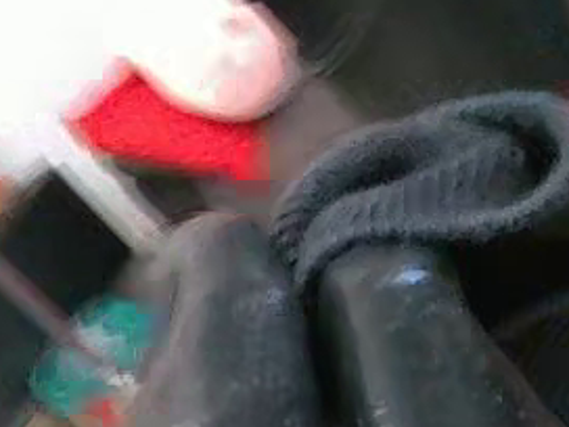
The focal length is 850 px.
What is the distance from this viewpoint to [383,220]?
0.269 ft

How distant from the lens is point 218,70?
55.24 inches

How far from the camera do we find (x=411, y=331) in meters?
0.067

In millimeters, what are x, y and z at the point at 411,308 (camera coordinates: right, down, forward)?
(10, 8, 69)

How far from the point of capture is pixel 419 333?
6.7 centimetres

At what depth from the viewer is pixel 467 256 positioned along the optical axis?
0.083 meters

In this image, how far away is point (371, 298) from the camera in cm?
7.1

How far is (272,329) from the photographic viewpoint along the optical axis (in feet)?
0.224

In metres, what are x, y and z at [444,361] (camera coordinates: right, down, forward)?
(0.012, 0.011, 0.064)

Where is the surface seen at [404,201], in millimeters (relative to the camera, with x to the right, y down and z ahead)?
(12, -1, 84)

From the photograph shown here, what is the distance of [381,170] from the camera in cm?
9.2

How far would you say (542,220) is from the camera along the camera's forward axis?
8.6cm
